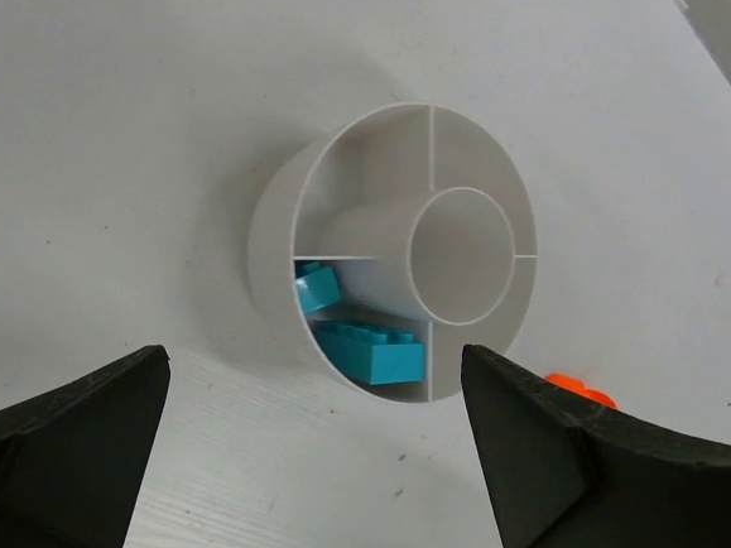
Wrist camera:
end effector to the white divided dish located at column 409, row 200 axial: 9.8 cm
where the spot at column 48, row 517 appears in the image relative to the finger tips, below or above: below
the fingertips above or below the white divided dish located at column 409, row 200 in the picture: below
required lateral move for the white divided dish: right
